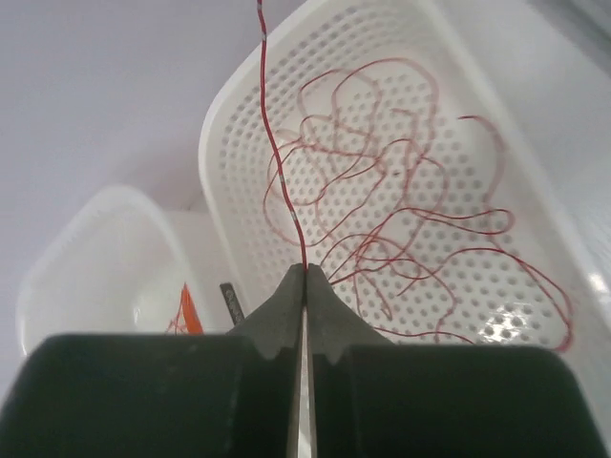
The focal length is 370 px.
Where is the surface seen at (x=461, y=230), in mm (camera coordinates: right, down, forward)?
(125, -3, 300)

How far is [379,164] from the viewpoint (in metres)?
0.336

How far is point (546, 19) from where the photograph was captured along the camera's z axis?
0.902 ft

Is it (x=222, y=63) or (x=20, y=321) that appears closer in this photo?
(x=222, y=63)

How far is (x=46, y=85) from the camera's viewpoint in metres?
0.527

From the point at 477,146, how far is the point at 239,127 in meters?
0.215

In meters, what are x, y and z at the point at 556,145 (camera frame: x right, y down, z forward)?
(0.180, -0.064, 0.266)

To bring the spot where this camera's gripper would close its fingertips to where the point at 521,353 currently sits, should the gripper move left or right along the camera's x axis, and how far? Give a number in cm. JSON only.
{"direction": "right", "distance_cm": 2.0}

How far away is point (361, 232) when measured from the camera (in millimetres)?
348

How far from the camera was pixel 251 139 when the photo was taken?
37.4 centimetres

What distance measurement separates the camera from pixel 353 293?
0.354 meters

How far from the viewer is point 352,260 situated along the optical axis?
1.160ft

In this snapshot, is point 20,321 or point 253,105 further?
point 20,321

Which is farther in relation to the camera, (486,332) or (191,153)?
(191,153)

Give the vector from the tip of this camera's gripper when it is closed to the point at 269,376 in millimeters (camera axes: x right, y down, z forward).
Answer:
(-3, 0, -105)

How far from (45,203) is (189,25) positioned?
13.47 inches

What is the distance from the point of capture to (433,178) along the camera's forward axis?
1.018ft

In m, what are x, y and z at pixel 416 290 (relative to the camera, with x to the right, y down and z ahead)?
(0.095, 0.049, 0.321)

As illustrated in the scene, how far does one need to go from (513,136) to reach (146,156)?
1.231 ft

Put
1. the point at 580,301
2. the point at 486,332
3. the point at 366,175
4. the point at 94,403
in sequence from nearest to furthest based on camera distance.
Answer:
the point at 94,403, the point at 580,301, the point at 486,332, the point at 366,175

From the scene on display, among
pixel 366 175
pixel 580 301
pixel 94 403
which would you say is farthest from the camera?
pixel 366 175

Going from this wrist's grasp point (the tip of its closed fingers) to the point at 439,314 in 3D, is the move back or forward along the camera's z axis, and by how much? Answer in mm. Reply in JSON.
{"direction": "forward", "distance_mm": 162}

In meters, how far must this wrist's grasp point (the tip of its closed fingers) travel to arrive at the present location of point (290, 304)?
0.050

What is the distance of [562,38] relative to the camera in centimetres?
26.7

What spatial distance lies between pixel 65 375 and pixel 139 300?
57.0cm

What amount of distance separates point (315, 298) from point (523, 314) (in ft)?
0.774

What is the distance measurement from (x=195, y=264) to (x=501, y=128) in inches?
9.19
